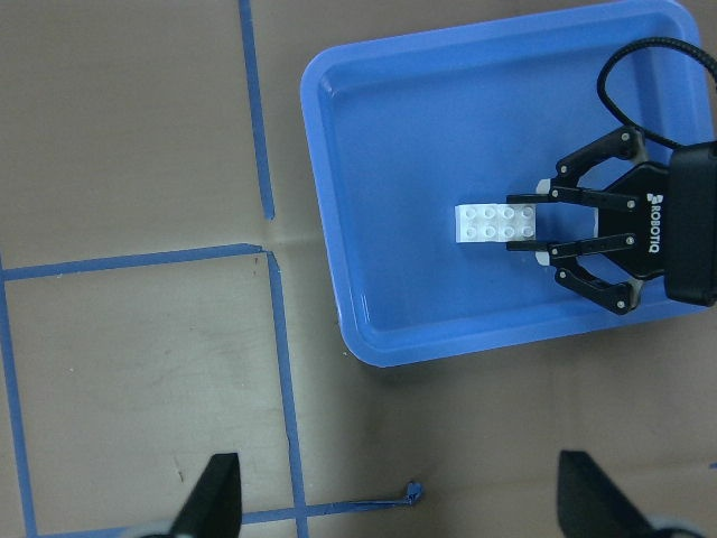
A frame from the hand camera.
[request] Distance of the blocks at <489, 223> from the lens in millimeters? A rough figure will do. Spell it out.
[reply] four hundred thirty-eight millimetres
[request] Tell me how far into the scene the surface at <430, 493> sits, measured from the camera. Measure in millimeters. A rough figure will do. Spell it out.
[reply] four hundred sixty-five millimetres
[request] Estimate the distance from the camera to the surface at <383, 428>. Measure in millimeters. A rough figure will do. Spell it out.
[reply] four hundred sixty-two millimetres
